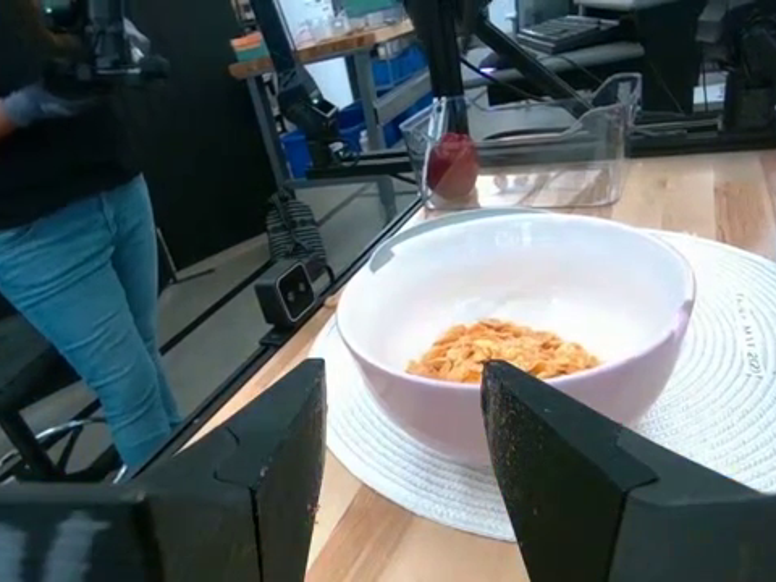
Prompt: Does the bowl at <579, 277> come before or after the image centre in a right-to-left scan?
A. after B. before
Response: B

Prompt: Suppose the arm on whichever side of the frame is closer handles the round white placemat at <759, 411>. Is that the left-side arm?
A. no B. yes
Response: A

